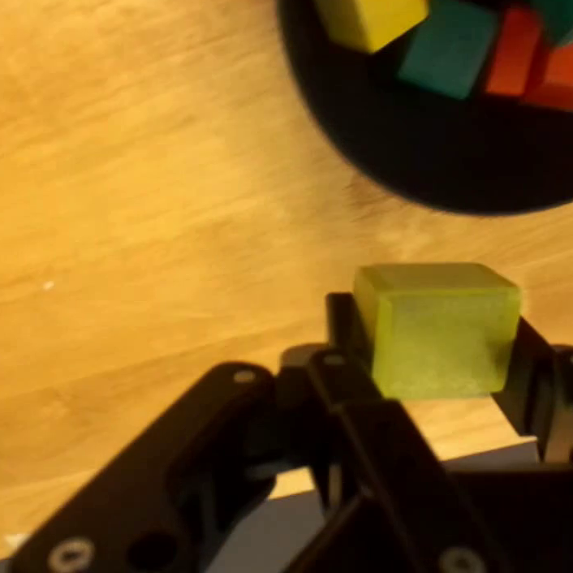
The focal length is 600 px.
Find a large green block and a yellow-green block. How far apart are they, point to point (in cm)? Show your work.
Large green block: pixel (566, 22), depth ~ 20.6 cm
Yellow-green block: pixel (368, 15), depth ~ 21.5 cm
Difference in the image plane ~ 6.8 cm
Depth difference = 21.5 - 20.6 = 0.9 cm
Distance = sqrt(difference in the image plane**2 + depth difference**2) = sqrt(6.8**2 + 0.9**2) = 6.9 cm
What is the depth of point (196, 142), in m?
0.290
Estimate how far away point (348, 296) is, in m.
0.160
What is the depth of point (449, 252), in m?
0.327
